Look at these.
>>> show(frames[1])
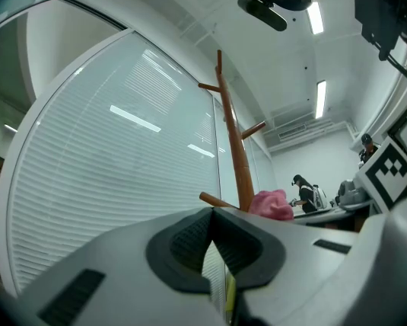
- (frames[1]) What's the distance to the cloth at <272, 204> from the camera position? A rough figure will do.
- Estimated at 0.15 metres.
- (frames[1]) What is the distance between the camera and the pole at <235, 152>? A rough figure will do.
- About 0.24 metres.
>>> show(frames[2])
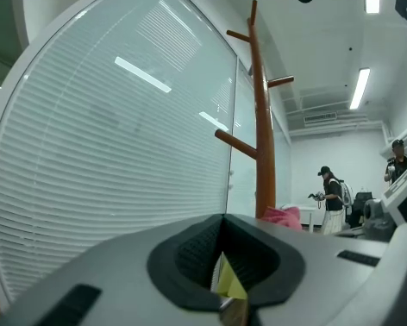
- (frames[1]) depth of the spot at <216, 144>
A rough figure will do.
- Approximately 0.97 metres.
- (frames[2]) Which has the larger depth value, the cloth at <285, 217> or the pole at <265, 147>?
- The pole is further away.
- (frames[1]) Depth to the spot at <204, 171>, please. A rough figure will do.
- Maybe 0.78 metres.
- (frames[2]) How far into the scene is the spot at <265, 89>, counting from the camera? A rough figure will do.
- 0.22 metres from the camera.
